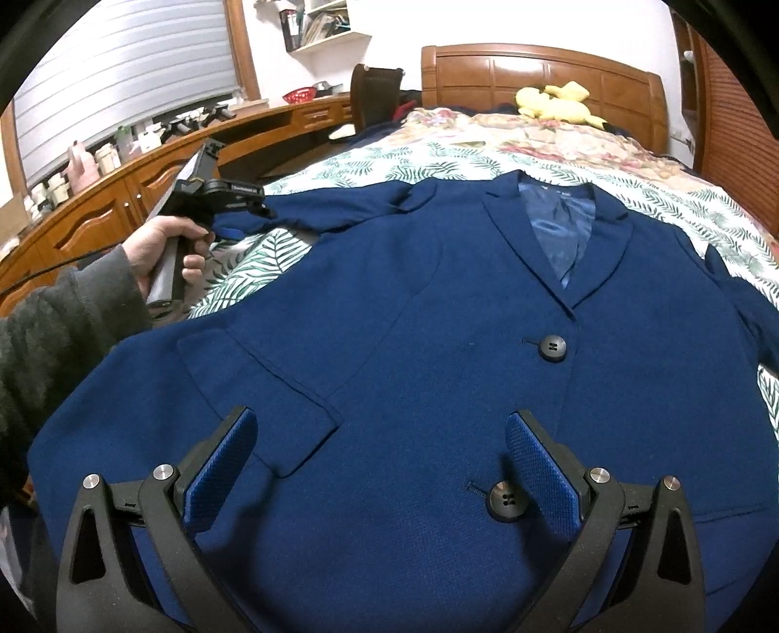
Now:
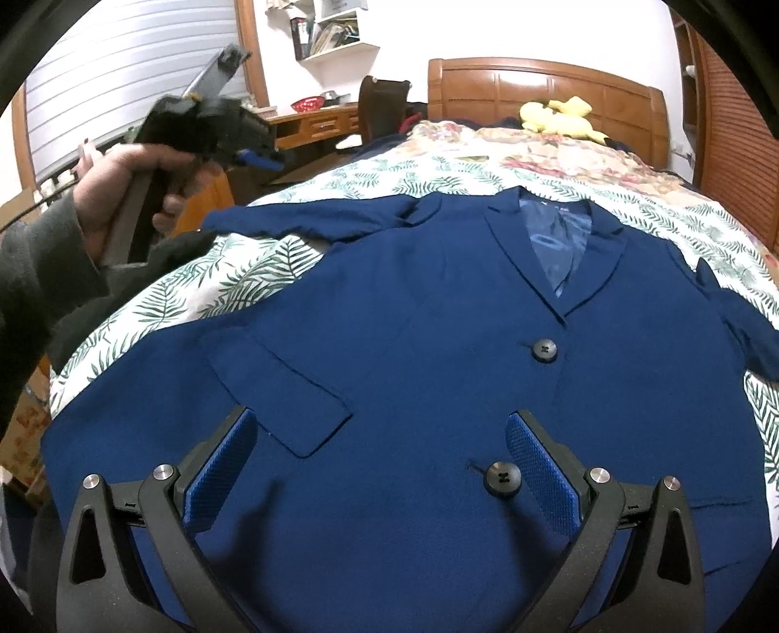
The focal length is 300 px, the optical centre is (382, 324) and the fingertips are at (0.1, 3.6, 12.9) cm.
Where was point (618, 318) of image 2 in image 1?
[628, 309]
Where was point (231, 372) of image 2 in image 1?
[209, 377]
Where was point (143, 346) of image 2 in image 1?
[123, 351]
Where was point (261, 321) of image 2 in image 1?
[244, 320]
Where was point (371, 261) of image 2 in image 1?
[362, 251]
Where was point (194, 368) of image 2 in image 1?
[172, 374]
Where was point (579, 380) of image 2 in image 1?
[586, 377]
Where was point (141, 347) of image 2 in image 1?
[120, 352]
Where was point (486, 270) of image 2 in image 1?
[485, 259]
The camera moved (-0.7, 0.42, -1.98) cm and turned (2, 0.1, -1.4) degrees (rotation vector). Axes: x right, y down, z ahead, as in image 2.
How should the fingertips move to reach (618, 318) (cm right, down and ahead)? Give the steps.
In image 1: (628, 309)
Lens distortion: too large to triangulate
Depth ≈ 20.7 cm
Right of the camera ≈ 21.1 cm
Down from the camera ≈ -0.6 cm
Offset = (right, down, depth) - fingertips = (21.1, -0.6, 20.7) - (0.1, 3.6, 12.9) = (21.0, -4.2, 7.8) cm
Between the fingers? no
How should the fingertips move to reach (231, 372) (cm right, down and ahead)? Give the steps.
In image 1: (209, 377)
Lens distortion: too large to triangulate
Depth ≈ 19.2 cm
Right of the camera ≈ -10.7 cm
Down from the camera ≈ 3.4 cm
Offset = (right, down, depth) - fingertips = (-10.7, 3.4, 19.2) - (0.1, 3.6, 12.9) = (-10.8, -0.2, 6.3) cm
Between the fingers? no
